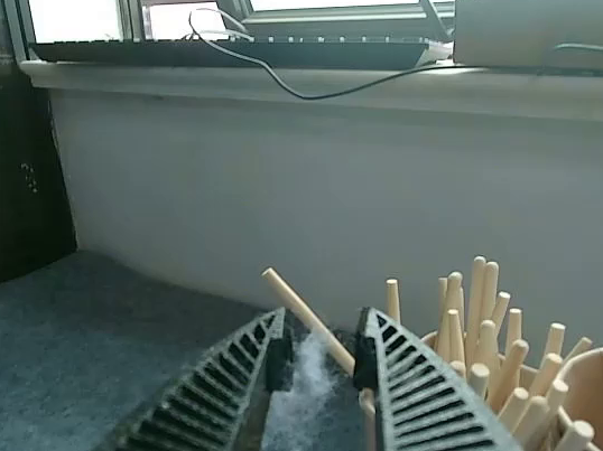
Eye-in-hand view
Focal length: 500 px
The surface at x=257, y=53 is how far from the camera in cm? 43.4 centimetres
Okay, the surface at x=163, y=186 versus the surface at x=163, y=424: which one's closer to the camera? The surface at x=163, y=424
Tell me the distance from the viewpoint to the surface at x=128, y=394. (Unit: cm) 45.3 centimetres
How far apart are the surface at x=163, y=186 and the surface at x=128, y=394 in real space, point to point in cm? 24.2 centimetres
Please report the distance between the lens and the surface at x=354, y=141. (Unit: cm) 45.1 centimetres
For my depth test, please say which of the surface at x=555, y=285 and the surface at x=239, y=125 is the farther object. The surface at x=239, y=125
